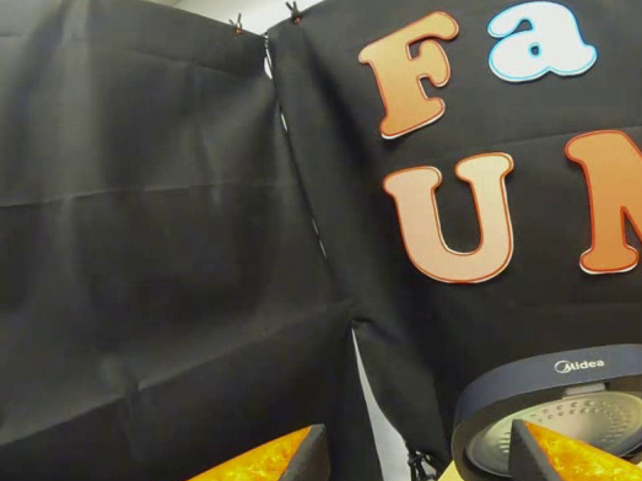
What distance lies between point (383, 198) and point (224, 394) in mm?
663

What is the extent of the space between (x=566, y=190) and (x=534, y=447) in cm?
72.0

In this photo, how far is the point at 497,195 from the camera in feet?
2.524

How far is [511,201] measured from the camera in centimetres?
75.0

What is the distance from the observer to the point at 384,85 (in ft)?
3.017

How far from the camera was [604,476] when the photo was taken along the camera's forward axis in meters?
0.075

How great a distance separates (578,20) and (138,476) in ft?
4.302

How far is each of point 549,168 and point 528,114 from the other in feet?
0.456

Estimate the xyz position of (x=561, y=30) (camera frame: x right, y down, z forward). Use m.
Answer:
(0.468, -0.518, 0.596)

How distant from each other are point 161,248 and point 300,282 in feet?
1.389

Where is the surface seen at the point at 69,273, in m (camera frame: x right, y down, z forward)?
(-0.426, 0.054, 0.557)

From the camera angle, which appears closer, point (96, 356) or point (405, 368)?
point (96, 356)

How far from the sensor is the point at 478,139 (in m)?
0.783

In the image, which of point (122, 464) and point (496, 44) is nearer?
point (122, 464)

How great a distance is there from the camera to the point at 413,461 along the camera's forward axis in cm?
111.6

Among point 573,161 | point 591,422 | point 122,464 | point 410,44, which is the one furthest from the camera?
point 410,44

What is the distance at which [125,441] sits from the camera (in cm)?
53.7

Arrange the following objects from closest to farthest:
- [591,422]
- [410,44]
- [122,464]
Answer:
1. [591,422]
2. [122,464]
3. [410,44]

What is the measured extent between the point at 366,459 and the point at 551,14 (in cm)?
154.9

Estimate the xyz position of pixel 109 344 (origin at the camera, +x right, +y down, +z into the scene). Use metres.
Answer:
(-0.373, 0.191, 0.586)

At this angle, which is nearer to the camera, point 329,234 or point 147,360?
point 147,360

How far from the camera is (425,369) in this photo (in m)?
1.075

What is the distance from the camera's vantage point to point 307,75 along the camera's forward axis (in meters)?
1.099
